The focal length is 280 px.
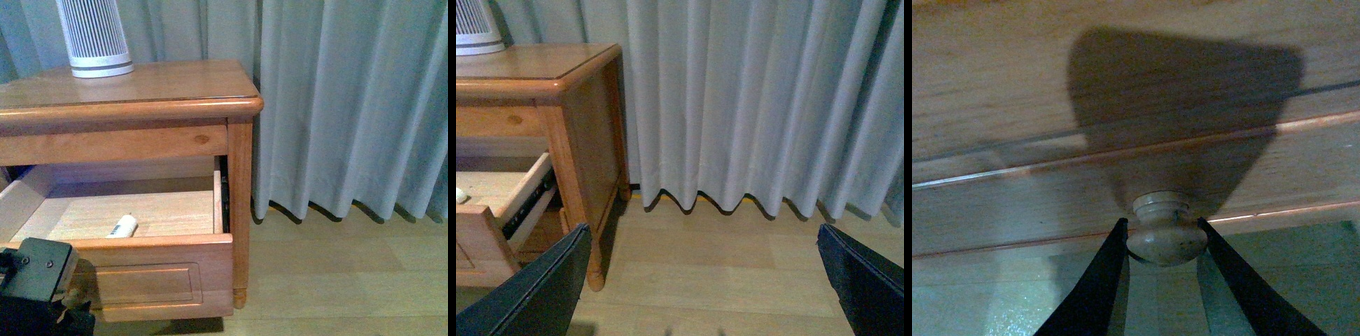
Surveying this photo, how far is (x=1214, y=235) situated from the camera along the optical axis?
8.3cm

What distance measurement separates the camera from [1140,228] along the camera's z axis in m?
0.079

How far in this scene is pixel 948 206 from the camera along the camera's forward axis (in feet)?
0.272

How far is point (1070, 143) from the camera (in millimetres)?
63

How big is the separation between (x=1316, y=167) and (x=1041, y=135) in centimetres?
7.2

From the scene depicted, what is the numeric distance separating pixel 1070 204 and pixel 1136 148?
3.5 cm

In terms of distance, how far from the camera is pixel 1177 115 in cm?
5.7

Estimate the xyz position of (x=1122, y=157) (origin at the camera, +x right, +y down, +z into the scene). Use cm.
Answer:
(-0.3, -0.4, 6.7)

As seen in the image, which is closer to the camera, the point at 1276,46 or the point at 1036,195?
the point at 1276,46

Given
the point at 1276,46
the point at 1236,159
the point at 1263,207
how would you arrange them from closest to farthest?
the point at 1276,46, the point at 1236,159, the point at 1263,207

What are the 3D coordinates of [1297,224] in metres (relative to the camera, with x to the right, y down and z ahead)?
(0.070, 0.023, 0.120)

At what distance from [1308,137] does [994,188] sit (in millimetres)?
80

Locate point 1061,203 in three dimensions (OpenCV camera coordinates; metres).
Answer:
(-0.023, 0.010, 0.087)

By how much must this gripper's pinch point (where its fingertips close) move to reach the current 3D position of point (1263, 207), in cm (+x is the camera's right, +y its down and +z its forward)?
(3.8, -0.8, 0.2)

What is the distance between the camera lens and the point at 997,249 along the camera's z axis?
0.429ft

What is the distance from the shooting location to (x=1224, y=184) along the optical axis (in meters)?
0.083

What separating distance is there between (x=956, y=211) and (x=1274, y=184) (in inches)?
3.91

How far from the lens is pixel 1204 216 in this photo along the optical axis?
108 mm

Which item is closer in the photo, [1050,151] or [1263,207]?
[1050,151]

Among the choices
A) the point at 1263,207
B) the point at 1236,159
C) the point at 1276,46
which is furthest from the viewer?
the point at 1263,207

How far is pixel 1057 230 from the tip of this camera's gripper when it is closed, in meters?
0.041

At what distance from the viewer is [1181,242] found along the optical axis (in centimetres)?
7.6

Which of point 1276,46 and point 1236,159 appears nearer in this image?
point 1276,46

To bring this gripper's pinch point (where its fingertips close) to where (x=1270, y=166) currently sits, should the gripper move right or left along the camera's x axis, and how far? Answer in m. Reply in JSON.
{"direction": "right", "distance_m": 0.027}

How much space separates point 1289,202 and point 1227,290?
48mm
